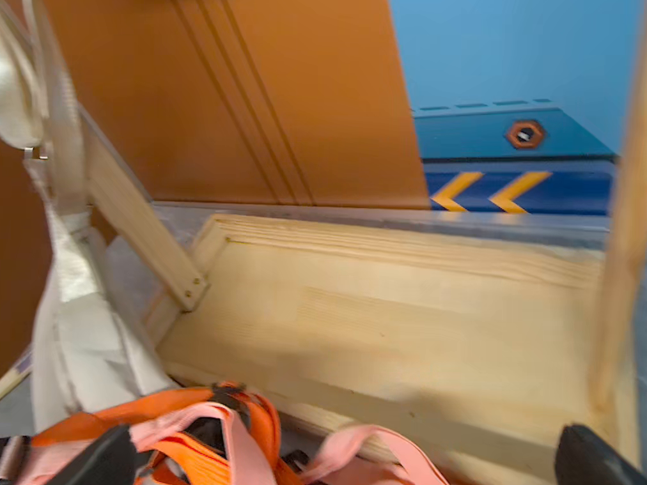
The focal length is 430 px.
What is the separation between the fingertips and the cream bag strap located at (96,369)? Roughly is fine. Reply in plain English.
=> The straight-line distance between the gripper tips and the cream bag strap located at (96,369) is 38 cm.
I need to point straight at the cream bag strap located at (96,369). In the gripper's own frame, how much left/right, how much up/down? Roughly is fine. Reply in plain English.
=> The sideways and vertical offset from the gripper's axis to the cream bag strap located at (96,369) is 23 cm to the left and 21 cm down.
